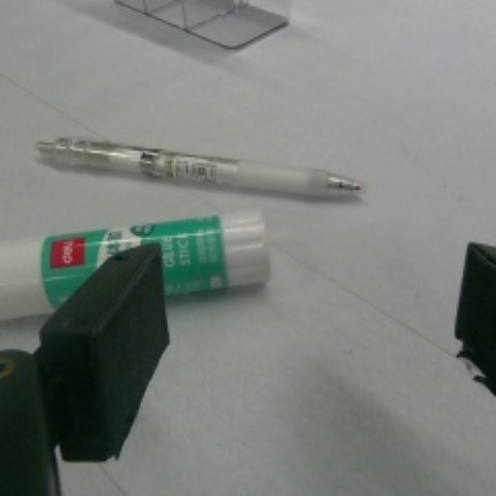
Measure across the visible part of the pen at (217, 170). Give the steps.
Actual size: about 14.9 cm
Endpoints: (37, 147), (363, 189)
Size in pixels = sqrt((363 - 37)^2 + (189 - 147)^2) = 329 px
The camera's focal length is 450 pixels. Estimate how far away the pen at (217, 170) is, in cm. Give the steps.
Depth = focal length * actual size / size in pixels = 450 * 14.9 / 329 = 20.4 cm
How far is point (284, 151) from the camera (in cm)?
21.2
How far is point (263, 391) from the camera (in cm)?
13.7
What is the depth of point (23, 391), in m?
0.06
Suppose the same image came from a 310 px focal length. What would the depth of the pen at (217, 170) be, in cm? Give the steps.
Depth = focal length * actual size / size in pixels = 310 * 14.9 / 329 = 14.0 cm
